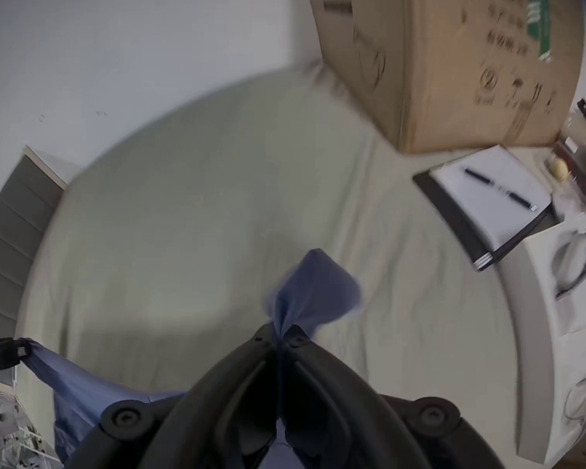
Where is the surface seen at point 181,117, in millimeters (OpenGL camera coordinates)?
(-374, 402, -611)

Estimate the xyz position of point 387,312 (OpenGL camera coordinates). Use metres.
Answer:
(0.103, -0.083, -0.215)

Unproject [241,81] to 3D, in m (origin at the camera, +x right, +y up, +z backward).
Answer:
(-0.176, 0.548, -0.649)

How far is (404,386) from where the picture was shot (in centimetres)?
17.2

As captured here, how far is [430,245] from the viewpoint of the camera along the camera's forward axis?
9.40 inches

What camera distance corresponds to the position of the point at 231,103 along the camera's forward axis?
0.55 m

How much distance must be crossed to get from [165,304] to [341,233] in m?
0.27

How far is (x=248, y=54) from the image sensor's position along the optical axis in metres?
0.59

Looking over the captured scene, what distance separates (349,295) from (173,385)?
9.83 inches

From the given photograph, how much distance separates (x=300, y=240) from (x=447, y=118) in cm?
29.8

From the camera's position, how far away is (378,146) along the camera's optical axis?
1.113 feet

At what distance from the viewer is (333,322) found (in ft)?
0.73

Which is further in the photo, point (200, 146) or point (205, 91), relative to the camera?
point (205, 91)

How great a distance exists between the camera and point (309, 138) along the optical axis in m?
0.38

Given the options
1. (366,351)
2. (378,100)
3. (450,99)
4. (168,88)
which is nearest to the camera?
(366,351)

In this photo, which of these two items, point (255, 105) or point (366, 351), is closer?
point (366, 351)

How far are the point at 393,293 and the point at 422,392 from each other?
11.7 centimetres

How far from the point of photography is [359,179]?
0.31m

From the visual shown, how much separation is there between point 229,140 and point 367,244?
367 mm

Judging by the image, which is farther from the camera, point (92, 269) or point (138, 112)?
point (138, 112)

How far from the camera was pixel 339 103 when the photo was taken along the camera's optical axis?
0.43m

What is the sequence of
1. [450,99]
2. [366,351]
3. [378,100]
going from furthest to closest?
[378,100], [450,99], [366,351]

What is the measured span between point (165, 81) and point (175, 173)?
1.727 ft
